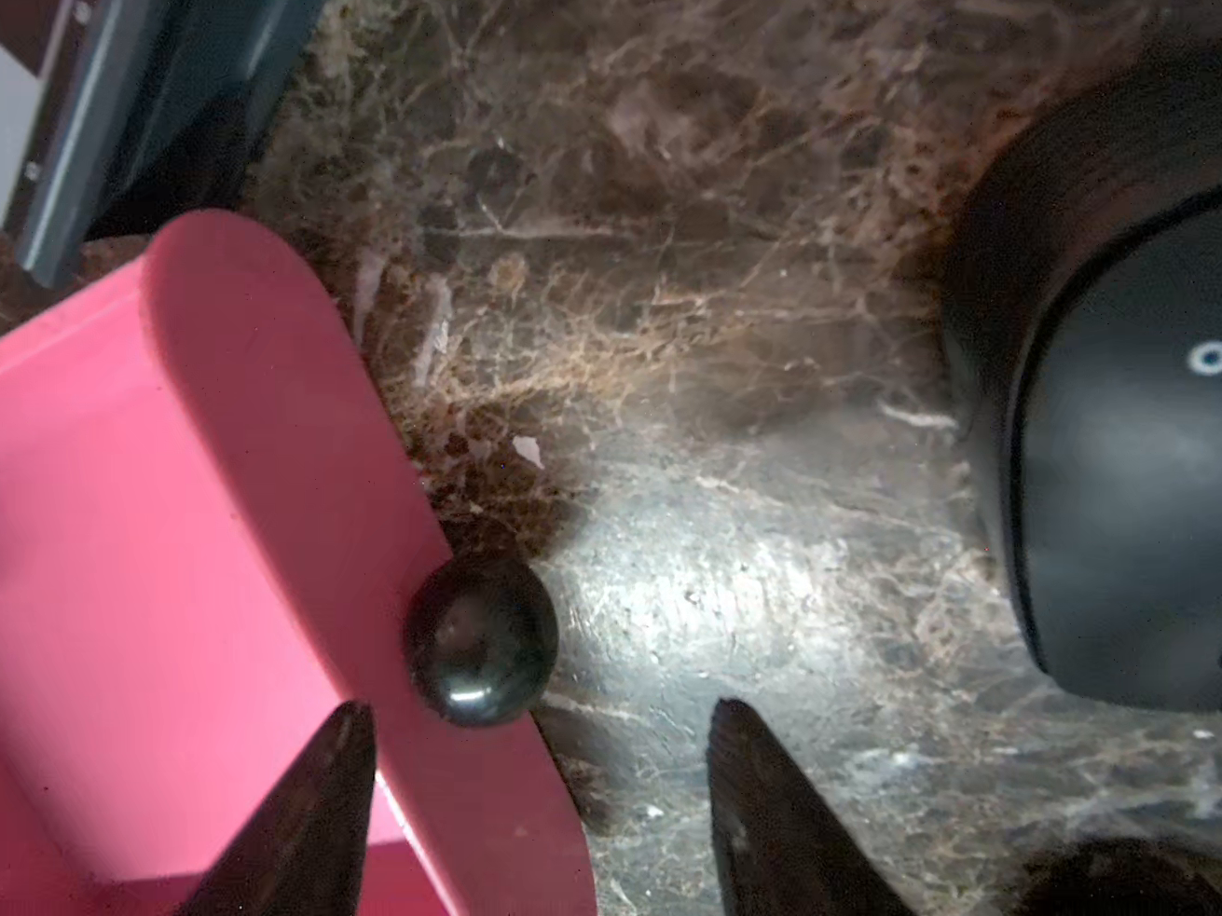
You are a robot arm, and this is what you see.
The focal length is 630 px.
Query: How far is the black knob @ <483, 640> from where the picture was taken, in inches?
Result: Roughly 4.6 inches.
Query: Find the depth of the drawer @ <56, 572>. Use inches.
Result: Roughly 6.8 inches.
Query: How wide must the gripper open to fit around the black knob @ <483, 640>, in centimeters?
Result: Roughly 3.0 centimeters.
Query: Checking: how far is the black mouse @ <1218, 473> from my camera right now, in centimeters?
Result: Roughly 8.0 centimeters.
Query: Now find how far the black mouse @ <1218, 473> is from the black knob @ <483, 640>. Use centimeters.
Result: Roughly 10.9 centimeters.
